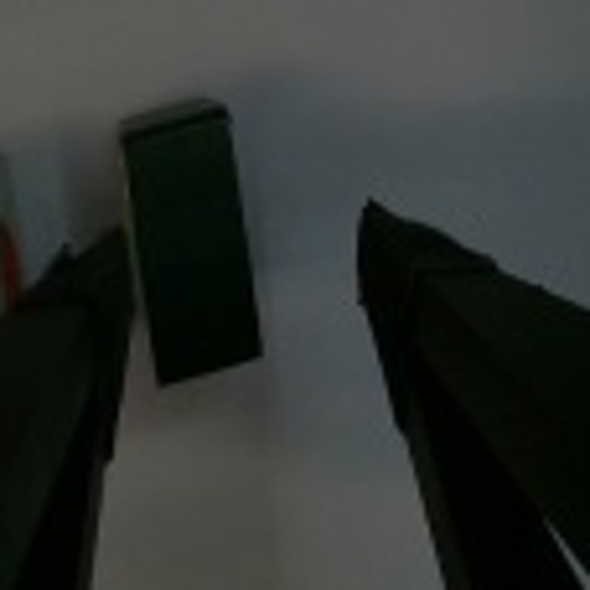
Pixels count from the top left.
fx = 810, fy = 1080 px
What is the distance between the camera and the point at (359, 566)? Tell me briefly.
The point at (359, 566) sits about 0.205 m away.

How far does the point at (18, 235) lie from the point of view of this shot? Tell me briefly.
Roughly 0.172 m from the viewpoint.

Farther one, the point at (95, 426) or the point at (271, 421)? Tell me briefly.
Farther: the point at (271, 421)

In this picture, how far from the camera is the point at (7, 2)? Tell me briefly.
Somewhere near 0.167 m.

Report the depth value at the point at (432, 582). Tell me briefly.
Close to 0.209 m.

